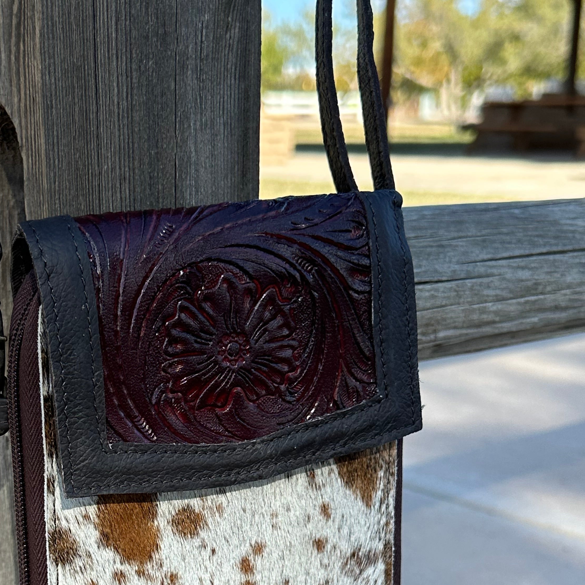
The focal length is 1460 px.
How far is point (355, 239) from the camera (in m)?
0.471
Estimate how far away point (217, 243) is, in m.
0.451
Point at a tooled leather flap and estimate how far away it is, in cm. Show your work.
Position in the image: (227, 340)
Opposite edges: (52, 366), (414, 311)
Span in the image = √((414 - 52)² + (366 - 311)²) = 366 px
Actual span ≈ 11.5 cm
Depth = focal length × actual span / span in the image = 1460 × 11.5 / 366 = 45.9 cm
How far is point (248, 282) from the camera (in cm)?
45.5
